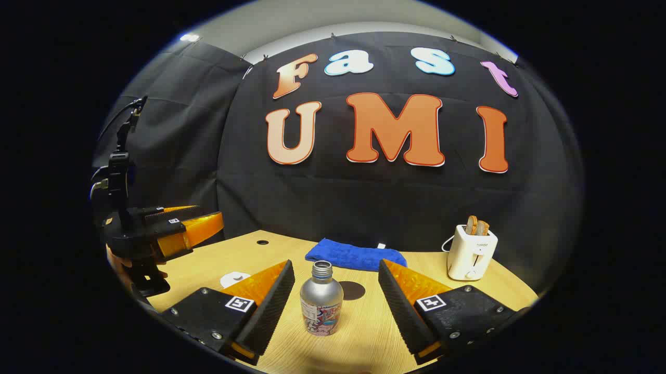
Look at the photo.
Is the blue cloth at 355,256 further back in the scene than the dark coaster at 353,290? Answer: yep
Which is closer to the camera if you compare the point at 287,96 and the toaster at 472,252? Answer: the toaster at 472,252
Estimate the camera's range to the point at 220,248. [cm] Answer: roughly 51 centimetres
From the camera, how far is the point at 391,240 in cm? Answer: roughly 60 centimetres
What depth would a depth sensor at the camera report for the point at 390,75 in cm? Answer: roughly 50 centimetres
Tell me the distance between the blue cloth at 355,256 and the toaster at 472,252. [cm] Answer: roughly 37 centimetres
